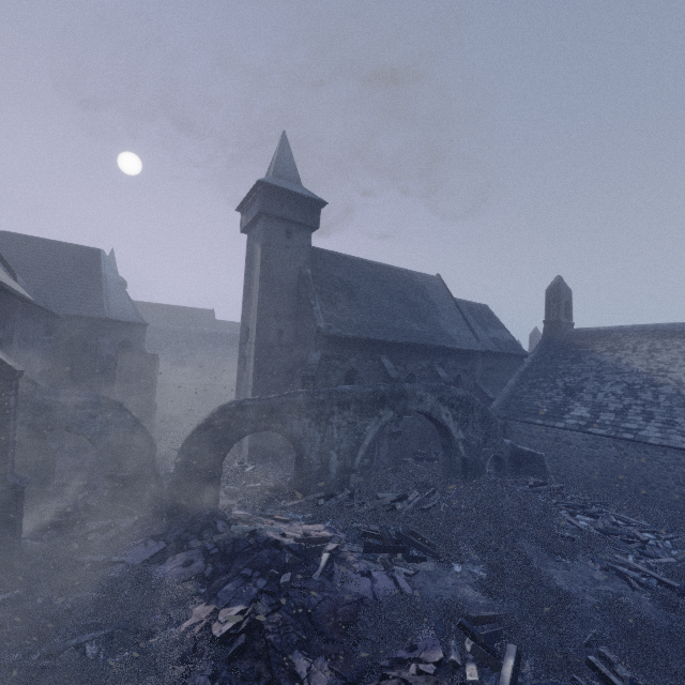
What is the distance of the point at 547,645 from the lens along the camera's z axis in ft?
22.0

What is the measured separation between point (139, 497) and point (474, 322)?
24714 millimetres

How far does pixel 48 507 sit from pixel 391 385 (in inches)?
510

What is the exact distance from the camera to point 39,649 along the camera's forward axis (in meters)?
5.87

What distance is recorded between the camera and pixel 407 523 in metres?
11.5

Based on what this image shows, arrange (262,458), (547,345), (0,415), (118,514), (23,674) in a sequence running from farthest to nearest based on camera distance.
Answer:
1. (547,345)
2. (262,458)
3. (118,514)
4. (0,415)
5. (23,674)

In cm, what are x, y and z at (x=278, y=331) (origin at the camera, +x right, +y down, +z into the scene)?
(-361, -64, 1939)

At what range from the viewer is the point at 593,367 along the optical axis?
2088 cm

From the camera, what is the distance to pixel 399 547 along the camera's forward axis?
32.2ft

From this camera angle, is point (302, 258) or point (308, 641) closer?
point (308, 641)

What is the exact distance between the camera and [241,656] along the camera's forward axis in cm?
586

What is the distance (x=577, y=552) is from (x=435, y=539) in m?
4.54

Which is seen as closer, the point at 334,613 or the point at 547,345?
the point at 334,613

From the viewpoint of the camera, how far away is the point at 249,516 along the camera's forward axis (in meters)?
12.0

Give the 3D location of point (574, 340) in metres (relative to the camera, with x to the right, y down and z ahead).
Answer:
(16.04, -0.11, 23.70)

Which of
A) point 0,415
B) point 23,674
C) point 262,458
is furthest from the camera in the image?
point 262,458

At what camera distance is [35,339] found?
1550 cm

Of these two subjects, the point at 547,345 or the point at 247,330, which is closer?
the point at 247,330

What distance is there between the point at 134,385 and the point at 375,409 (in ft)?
53.9

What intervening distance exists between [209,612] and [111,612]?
197 cm

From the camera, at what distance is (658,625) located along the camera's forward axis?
7.48 meters

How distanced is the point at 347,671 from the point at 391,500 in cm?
740

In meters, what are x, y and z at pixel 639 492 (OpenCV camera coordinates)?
(13.79, 6.98, 15.90)
